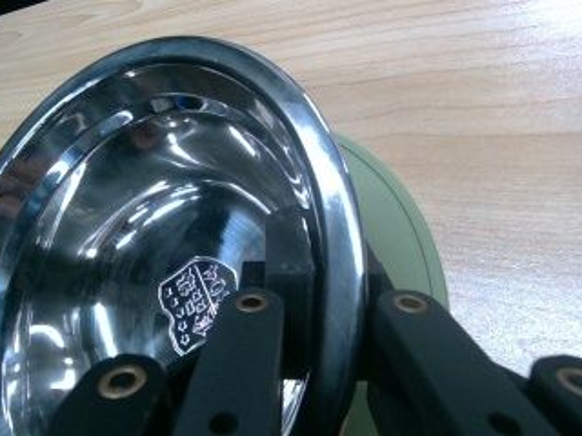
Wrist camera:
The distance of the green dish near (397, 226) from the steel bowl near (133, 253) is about 10.9 cm.
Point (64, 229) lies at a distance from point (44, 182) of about 2.1 cm.
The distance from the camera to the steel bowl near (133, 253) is 16.5 cm.
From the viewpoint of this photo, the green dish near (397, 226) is 12.4 cm away.
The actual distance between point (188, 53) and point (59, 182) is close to 9.2 cm.
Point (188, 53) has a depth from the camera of 11.2 cm.
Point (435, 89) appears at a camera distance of 14.3 cm.
